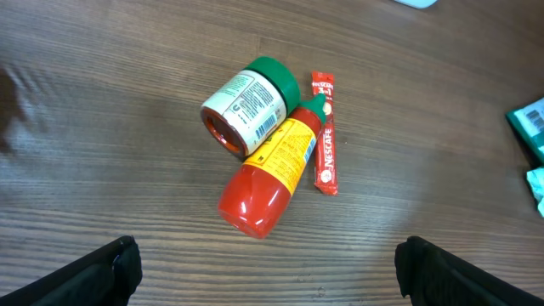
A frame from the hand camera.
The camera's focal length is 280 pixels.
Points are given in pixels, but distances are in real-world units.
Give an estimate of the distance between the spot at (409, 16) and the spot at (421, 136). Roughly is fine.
About 20 cm, straight-line.
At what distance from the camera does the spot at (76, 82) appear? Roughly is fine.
The camera is 26 cm from the spot at (76, 82).
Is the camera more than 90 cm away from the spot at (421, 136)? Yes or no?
no
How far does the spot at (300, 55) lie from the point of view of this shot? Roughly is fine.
It's roughly 35 cm from the lens.
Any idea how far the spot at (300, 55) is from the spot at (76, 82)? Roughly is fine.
Just about 25 cm.
